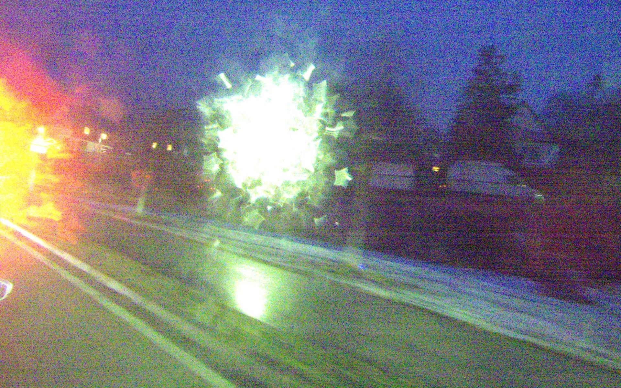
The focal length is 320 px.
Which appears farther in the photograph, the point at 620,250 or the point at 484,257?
the point at 484,257

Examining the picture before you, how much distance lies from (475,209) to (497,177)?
4.60 meters

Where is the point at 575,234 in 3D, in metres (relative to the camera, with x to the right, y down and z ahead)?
(11.64, 1.35, 14.10)

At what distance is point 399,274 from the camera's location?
9.77 meters

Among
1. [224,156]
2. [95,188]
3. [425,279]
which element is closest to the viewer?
[425,279]

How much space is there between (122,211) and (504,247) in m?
20.6

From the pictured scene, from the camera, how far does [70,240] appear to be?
21.3ft

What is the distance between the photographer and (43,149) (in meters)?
17.5

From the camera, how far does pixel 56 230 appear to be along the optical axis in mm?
7316

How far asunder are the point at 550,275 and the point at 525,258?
1097 mm

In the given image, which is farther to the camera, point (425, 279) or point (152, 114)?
point (152, 114)

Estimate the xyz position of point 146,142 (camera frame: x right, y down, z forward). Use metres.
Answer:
(-7.32, -2.54, 14.08)

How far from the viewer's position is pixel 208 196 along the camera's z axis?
24.4 metres

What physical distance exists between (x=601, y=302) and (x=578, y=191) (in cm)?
796

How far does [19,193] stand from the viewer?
17406 millimetres

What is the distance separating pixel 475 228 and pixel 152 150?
689 inches

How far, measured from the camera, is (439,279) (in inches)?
389

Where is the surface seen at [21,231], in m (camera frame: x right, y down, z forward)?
(-6.47, 0.63, 7.11)

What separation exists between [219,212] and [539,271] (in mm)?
19681

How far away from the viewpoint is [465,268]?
53.6 feet

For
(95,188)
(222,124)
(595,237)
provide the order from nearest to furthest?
(595,237)
(95,188)
(222,124)

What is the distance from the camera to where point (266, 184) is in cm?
2302
